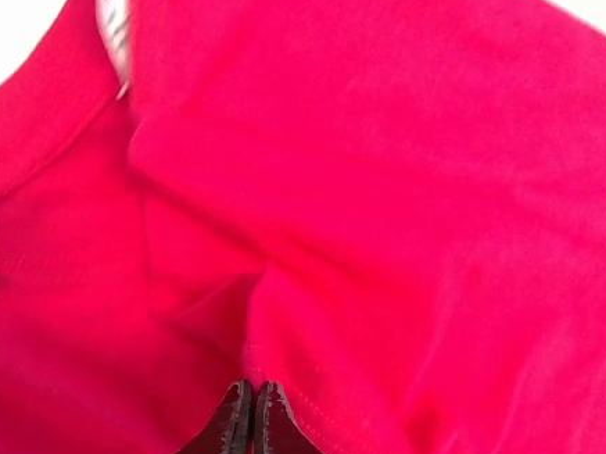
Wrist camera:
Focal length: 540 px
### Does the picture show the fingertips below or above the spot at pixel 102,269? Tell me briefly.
The fingertips appear below the spot at pixel 102,269 in the picture.

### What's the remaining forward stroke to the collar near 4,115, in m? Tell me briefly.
Looking down the gripper's axis, the fingertips are behind the collar near 4,115 by 0.075 meters.

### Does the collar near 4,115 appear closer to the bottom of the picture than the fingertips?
No.

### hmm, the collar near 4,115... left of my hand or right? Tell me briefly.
Compared with the jaws, the collar near 4,115 is off to the left.

